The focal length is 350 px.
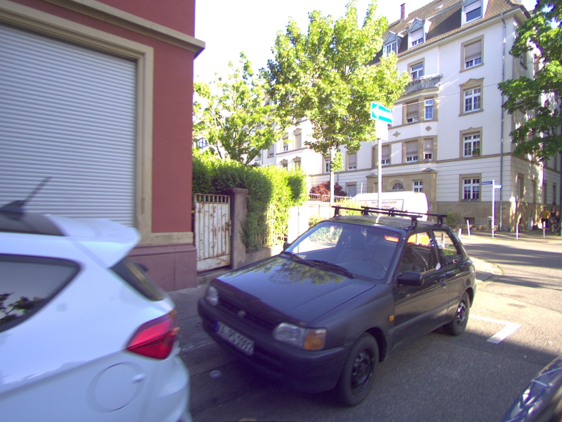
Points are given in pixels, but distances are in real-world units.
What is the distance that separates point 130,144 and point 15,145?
1.47m

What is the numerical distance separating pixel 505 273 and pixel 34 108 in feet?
33.5

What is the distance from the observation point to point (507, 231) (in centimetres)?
2303

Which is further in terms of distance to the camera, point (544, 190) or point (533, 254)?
point (544, 190)

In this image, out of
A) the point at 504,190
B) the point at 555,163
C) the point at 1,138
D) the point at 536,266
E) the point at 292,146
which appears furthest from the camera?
the point at 292,146

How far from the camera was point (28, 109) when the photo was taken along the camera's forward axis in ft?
14.3

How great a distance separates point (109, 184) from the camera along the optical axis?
507 cm

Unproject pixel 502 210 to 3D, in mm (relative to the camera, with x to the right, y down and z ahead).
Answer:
(14838, -61, 24272)

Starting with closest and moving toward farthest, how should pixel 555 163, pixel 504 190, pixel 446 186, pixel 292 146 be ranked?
pixel 504 190 → pixel 446 186 → pixel 555 163 → pixel 292 146

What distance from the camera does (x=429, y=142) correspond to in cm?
2845

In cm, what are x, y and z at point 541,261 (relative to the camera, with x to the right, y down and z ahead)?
(739, 138, 1035)

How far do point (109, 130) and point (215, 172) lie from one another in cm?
245

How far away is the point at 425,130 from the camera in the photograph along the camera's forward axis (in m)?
28.3

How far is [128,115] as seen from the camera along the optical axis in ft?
17.2

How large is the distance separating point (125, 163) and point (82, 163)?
0.62m

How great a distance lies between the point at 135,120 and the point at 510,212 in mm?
25503

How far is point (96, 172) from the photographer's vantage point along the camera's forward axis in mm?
4945

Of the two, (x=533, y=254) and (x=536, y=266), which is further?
(x=533, y=254)

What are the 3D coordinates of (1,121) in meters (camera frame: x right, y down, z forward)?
(-3.49, -1.08, 4.16)

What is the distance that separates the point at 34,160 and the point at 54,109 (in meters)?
0.75

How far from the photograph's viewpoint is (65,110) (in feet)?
15.3

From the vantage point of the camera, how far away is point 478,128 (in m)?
25.7

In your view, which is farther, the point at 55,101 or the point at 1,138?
the point at 55,101
